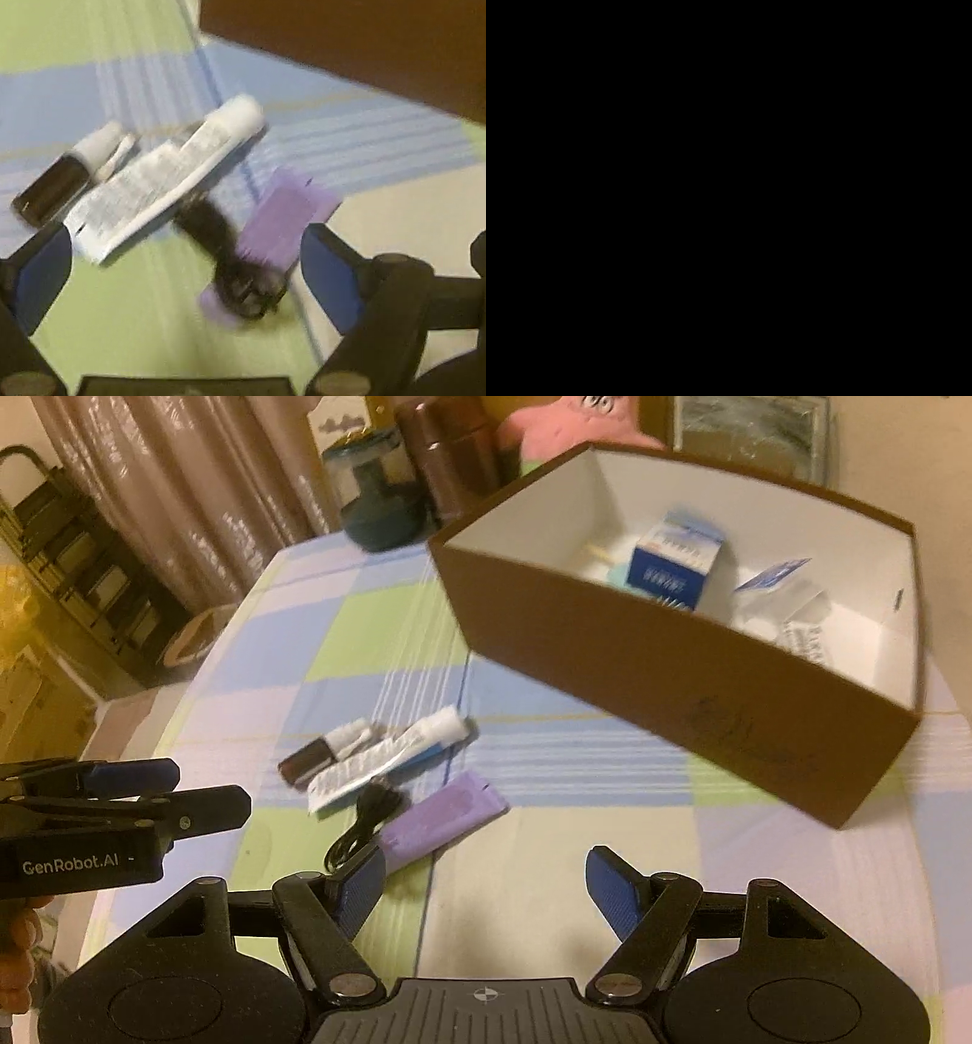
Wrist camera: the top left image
- Range to the flat purple pack at x=284, y=215? Answer in a sentence.
- The distance between the camera and the flat purple pack at x=284, y=215 comes out to 31.0 cm.
- the depth at the white tube at x=166, y=179? Answer in a sentence.
- The white tube at x=166, y=179 lies at roughly 31.4 cm from the camera.
- does the camera sit more than 10 cm from point x=189, y=151
Write 1 for yes and 0 for no.
- 1
- For this image, determine the depth of the brown box at x=411, y=28. Answer in a sentence.
- The distance between the lens and the brown box at x=411, y=28 is 33.0 cm.
- How much further from the camera does point x=223, y=318 appear to be than point x=6, y=380? Answer in a sentence.
- Relative to point x=6, y=380, point x=223, y=318 is further back by 21.7 cm.
- Depth comparison between the small dark bottle at x=58, y=190 and point x=355, y=202: which is farther? Answer in a sentence.
- In terms of distance to the camera, between the small dark bottle at x=58, y=190 and point x=355, y=202 the larger belongs to point x=355, y=202.
